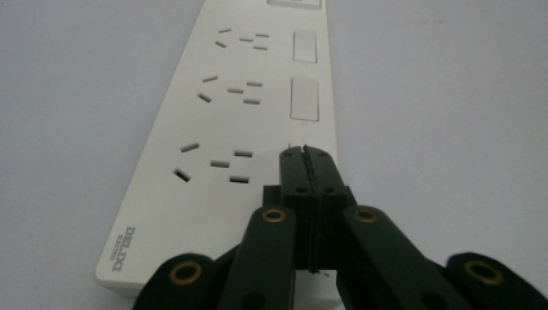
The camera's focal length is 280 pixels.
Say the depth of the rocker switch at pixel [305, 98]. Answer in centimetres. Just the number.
14.5
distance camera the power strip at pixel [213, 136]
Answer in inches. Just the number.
5.0
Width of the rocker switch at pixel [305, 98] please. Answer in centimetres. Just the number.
1.4
